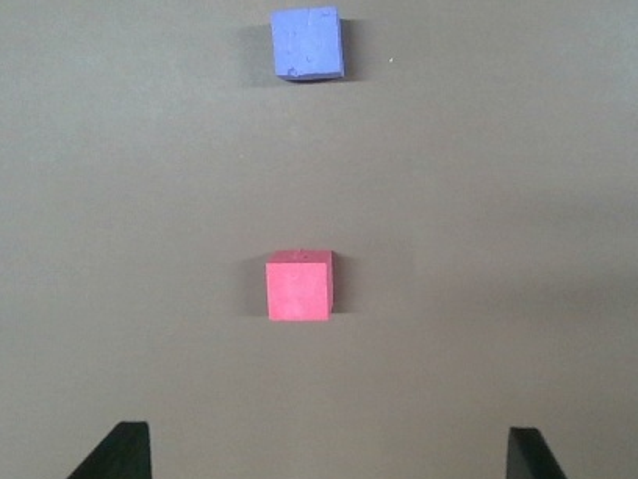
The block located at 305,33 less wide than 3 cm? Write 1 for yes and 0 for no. 0
